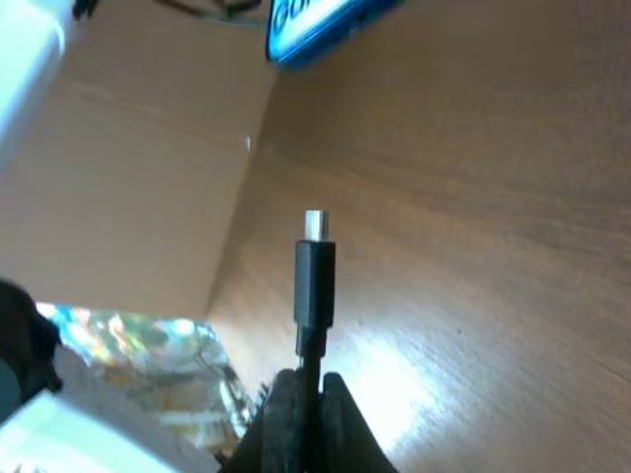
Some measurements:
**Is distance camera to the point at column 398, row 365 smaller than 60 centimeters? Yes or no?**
yes

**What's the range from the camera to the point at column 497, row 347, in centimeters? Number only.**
34.0

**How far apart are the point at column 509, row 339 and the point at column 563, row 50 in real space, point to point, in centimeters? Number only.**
23.8

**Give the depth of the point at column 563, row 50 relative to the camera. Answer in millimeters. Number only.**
342

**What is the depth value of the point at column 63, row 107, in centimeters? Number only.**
71.3

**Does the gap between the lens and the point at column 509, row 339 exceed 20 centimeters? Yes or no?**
yes

